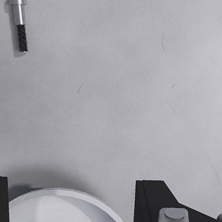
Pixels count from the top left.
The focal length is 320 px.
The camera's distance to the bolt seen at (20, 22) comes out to 15.0 cm.
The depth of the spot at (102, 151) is 17.3 cm.
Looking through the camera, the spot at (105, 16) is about 15.5 cm away.
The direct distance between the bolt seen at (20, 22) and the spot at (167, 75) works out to 7.7 cm.
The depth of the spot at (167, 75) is 16.3 cm.
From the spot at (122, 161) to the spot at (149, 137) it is 2.1 cm.
